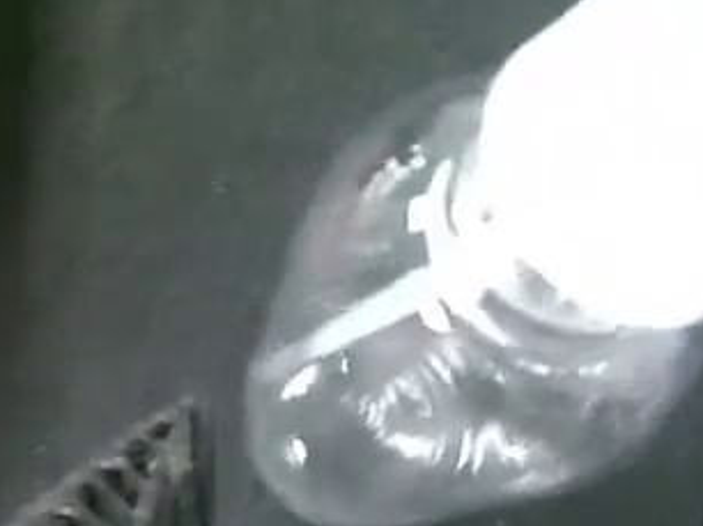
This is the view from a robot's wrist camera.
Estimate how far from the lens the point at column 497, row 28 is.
Around 0.20 metres.
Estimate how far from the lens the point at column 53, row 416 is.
Around 0.17 metres.
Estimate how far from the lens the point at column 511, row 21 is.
Around 0.20 metres.
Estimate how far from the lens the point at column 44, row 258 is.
Around 0.18 metres.
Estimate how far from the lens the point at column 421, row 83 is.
Around 0.19 metres.
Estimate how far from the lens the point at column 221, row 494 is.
Around 0.17 metres.
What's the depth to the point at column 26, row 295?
Around 0.17 metres.
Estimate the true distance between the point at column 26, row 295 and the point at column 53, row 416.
Around 0.02 metres.
